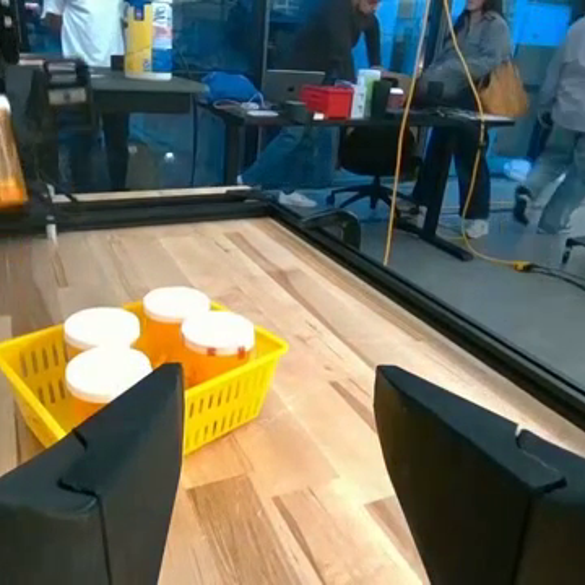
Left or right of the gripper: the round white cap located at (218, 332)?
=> left
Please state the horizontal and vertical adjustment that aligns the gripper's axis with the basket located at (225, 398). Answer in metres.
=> 0.018 to the left, then 0.113 down
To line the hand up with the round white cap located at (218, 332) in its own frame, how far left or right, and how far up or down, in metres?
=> 0.022 to the left, then 0.079 down
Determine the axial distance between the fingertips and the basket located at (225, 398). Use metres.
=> 0.178
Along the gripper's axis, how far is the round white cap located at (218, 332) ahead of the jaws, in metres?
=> 0.197
